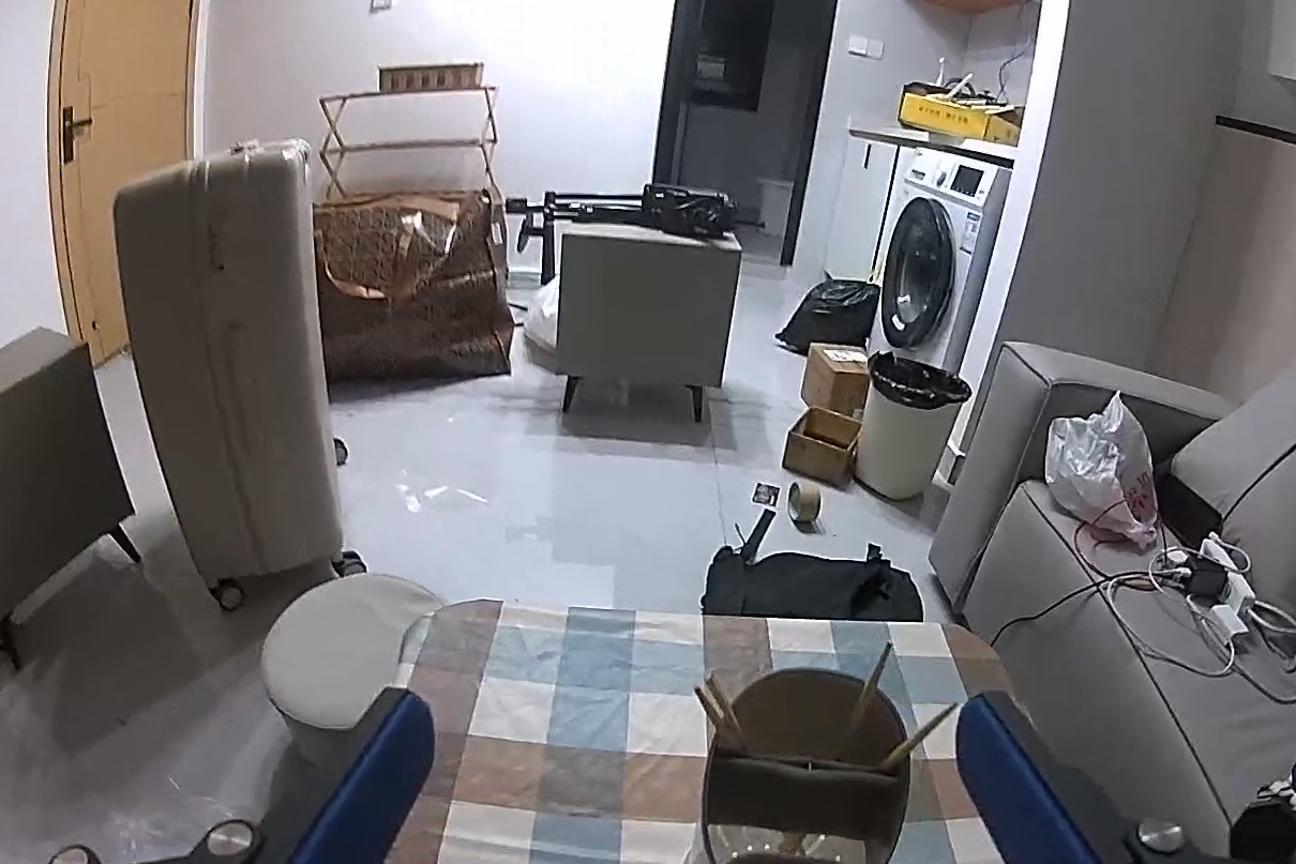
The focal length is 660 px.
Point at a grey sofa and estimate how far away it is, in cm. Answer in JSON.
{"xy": [1164, 638], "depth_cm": 67.3}
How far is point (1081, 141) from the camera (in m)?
1.141
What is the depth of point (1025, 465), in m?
0.985
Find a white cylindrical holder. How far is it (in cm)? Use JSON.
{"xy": [795, 820], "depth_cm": 34.6}
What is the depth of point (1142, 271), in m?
1.308
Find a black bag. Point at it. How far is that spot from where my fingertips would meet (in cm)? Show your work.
Where the fingertips would meet: at (690, 693), depth ≈ 13.1 cm
Black bag: at (811, 587), depth ≈ 110.2 cm
Forward = object depth - fingertip depth = 110.2 - 13.1 = 97.1 cm
Right of the fingertips ≈ 20.2 cm
Down from the fingertips ≈ 7.7 cm
Distance = √(forward² + right² + down²) = √(97.1² + 20.2² + 7.7²) = 99.5 cm
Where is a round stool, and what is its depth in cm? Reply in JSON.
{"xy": [340, 649], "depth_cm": 72.9}
